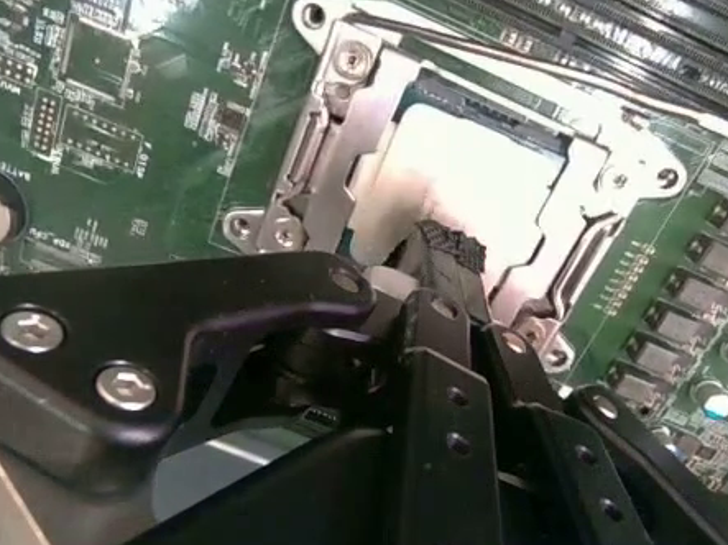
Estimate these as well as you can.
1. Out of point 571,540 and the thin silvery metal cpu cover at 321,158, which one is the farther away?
The thin silvery metal cpu cover at 321,158 is further.
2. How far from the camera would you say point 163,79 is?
Roughly 16.3 cm.
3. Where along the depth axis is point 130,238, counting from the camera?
The depth is 18.0 cm.
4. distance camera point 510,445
About 10.0 cm.
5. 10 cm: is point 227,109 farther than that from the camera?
Yep
